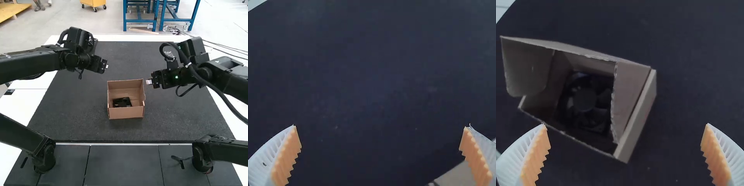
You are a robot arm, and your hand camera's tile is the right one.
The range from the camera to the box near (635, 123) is 0.274 metres.
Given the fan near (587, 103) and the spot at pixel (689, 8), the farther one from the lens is the spot at pixel (689, 8).
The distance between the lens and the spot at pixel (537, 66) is 0.304 metres.
